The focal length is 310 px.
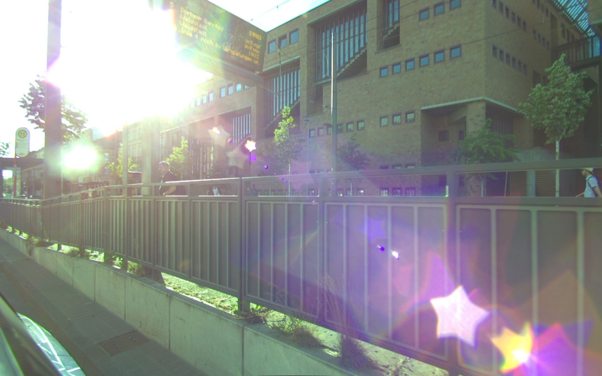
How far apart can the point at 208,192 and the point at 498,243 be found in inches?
349

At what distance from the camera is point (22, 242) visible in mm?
7214

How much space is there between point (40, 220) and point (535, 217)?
1481 centimetres

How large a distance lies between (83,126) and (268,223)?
28.0ft

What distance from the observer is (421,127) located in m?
26.2

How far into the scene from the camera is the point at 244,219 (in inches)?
684

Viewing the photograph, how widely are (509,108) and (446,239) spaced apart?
872 inches

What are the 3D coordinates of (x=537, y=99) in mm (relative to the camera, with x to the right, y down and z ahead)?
(8022, -2831, 10400)

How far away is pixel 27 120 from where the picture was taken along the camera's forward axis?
10.1m

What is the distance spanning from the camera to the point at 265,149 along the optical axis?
3495 cm

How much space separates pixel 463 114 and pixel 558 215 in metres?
16.9

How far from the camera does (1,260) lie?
681 cm

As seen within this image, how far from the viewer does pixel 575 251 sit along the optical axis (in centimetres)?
738

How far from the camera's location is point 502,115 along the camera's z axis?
1089 inches

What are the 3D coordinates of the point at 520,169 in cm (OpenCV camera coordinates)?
(2046, -157, 2851)

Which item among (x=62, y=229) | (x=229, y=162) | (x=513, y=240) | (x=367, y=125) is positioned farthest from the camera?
(x=229, y=162)

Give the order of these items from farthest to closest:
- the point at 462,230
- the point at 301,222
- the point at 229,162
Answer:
the point at 229,162
the point at 301,222
the point at 462,230

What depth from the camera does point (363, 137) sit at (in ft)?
97.2

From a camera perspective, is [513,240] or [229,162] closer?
[513,240]

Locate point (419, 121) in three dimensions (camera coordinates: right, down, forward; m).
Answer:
(10.28, -5.36, 26.20)

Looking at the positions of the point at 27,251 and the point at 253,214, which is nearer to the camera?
the point at 27,251

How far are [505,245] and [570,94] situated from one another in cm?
560

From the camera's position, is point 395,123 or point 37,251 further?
point 395,123
